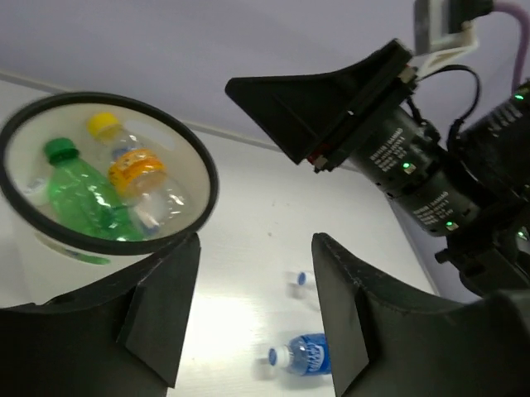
Prompt: How far are the fingers' ends from the blue-label bottle?
Response: about 41.2cm

